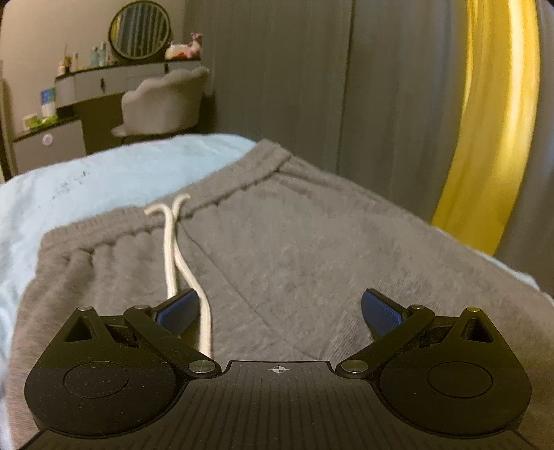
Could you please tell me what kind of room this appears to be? A bedroom
How far does the camera sit from the light blue bed sheet at (x=86, y=180)? (Unit: mm) A rough figure will do. Don't use digits. Three hundred twenty-nine millimetres
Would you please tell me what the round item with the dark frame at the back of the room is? It is a round mirror.
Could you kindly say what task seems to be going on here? The gripper seems to be handling or arranging a grey-brown piece of fabric, perhaps a garment with a drawstring.
Find the depth of the padded chair at (x=162, y=100). (Unit: mm) A rough figure will do. Don't use digits. One thousand eighty-eight millimetres
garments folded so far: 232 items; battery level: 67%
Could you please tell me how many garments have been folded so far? 232 items
